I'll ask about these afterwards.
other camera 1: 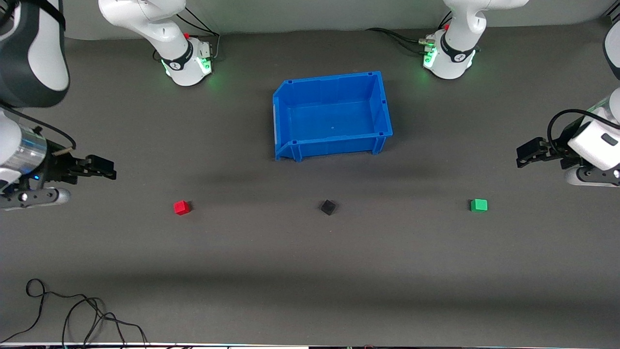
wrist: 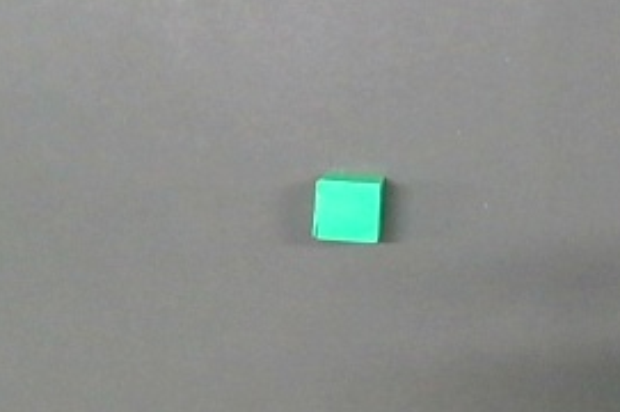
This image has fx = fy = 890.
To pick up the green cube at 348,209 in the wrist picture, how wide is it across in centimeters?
4.4 centimetres
